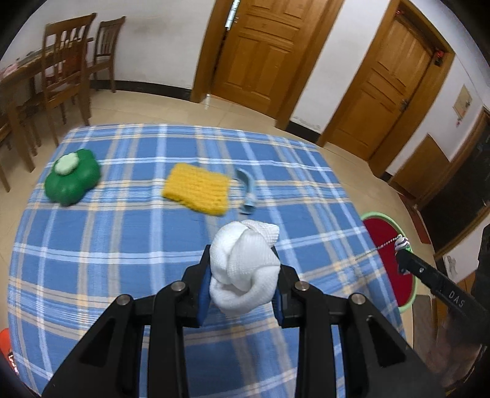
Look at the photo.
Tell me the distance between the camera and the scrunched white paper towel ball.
8.4 centimeters
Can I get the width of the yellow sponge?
8.0 centimeters
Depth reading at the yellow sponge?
22.6 centimeters
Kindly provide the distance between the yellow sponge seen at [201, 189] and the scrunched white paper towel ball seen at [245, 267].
15.8 centimeters
